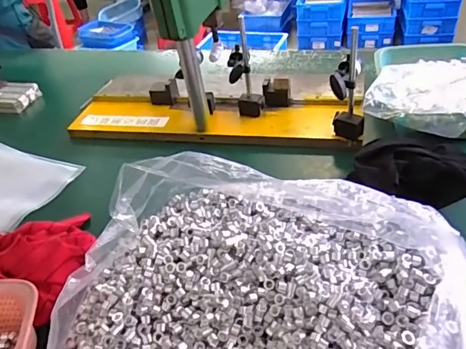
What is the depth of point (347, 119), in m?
0.698
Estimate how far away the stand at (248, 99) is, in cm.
82.3
